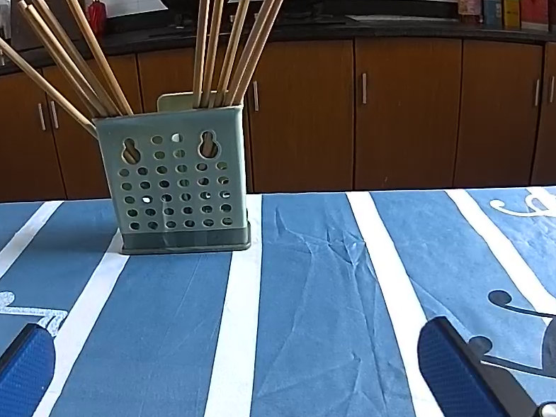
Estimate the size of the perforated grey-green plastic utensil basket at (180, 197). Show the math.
True size ≈ 15.3 cm
Edges: (166, 95), (176, 252)
Size in pixels = sqrt((176 - 166)^2 + (252 - 95)^2) = 157 px
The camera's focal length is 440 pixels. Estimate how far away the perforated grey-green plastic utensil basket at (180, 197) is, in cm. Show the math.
Distance from the camera = focal length * true size / size in pixels = 440 * 15.3 / 157 = 42.9 cm
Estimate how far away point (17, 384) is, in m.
0.091
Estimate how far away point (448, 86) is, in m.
1.412
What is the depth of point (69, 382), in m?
0.271
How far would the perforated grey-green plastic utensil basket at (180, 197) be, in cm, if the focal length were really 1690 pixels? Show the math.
Distance from the camera = focal length * true size / size in pixels = 1690 * 15.3 / 157 = 164.7 cm
